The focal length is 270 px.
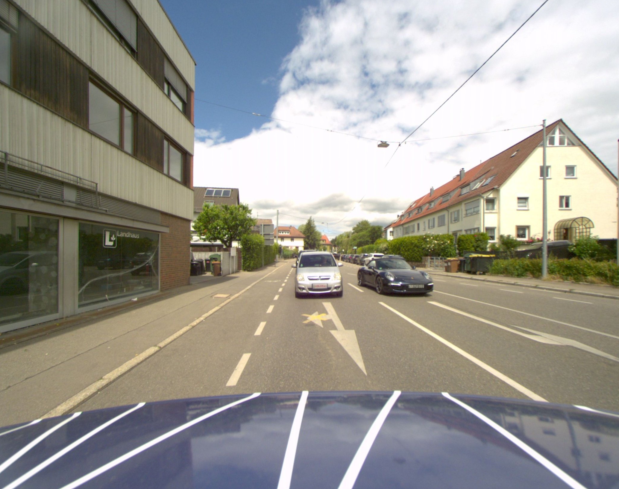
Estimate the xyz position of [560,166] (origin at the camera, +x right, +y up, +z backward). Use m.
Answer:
(23.91, 7.41, -26.69)

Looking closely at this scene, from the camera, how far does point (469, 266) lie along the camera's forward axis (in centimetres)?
1939

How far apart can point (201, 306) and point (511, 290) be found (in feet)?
42.0

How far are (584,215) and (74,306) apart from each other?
1486 inches

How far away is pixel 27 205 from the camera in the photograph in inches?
205

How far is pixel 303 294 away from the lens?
882cm

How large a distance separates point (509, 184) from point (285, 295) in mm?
26968

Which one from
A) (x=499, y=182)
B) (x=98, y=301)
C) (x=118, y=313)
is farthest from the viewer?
(x=499, y=182)

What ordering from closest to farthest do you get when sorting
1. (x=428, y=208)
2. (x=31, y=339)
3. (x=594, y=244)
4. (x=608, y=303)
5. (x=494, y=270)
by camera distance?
(x=31, y=339)
(x=608, y=303)
(x=494, y=270)
(x=594, y=244)
(x=428, y=208)

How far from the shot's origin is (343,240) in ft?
253

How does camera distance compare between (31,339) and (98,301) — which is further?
(98,301)

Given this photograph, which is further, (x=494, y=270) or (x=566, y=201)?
(x=566, y=201)

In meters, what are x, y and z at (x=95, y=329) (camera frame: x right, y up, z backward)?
(-4.61, -1.84, -5.72)

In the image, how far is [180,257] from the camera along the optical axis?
1161 cm

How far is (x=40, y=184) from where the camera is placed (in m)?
5.59

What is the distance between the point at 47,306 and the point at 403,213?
59588 mm

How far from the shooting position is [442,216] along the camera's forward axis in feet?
128

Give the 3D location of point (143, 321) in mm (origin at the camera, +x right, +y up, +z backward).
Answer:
(-4049, -1888, -6503)

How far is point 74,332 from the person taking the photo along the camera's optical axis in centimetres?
547

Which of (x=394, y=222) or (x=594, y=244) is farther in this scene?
(x=394, y=222)

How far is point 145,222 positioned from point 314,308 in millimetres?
6381

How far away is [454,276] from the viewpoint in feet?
60.0

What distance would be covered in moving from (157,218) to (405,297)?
934 centimetres
